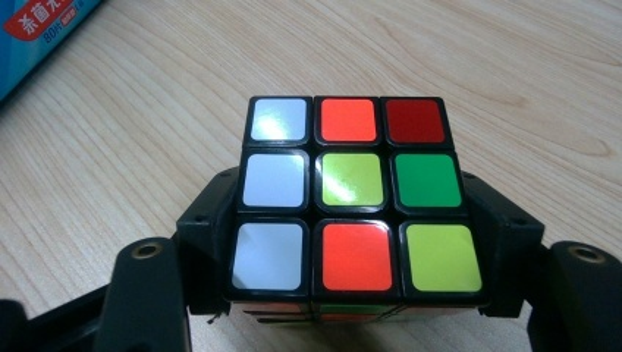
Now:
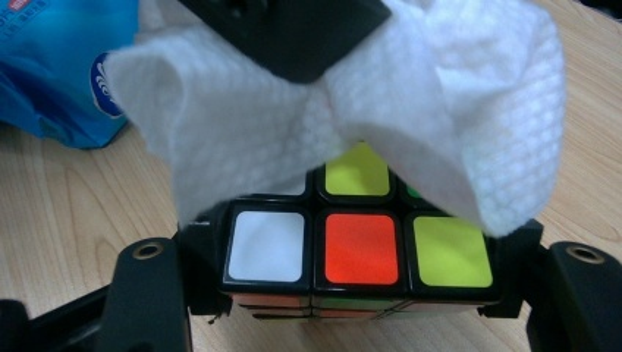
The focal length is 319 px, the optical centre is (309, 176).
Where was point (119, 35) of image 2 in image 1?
out of view
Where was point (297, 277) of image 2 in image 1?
moved
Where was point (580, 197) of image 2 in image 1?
[560, 112]
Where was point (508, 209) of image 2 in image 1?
moved
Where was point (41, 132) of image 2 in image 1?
out of view
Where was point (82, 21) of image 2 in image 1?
out of view
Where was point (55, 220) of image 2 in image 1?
out of view
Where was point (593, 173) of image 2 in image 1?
[575, 82]
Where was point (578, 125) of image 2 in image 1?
[554, 29]
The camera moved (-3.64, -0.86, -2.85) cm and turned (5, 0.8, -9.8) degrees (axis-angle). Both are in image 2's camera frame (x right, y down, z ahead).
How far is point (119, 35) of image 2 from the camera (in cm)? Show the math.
In image 1: out of view, so can't triangulate
Depth ≈ 16.7 cm
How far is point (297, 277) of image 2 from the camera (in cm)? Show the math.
In image 1: it moved, so can't triangulate
Depth ≈ 5.7 cm
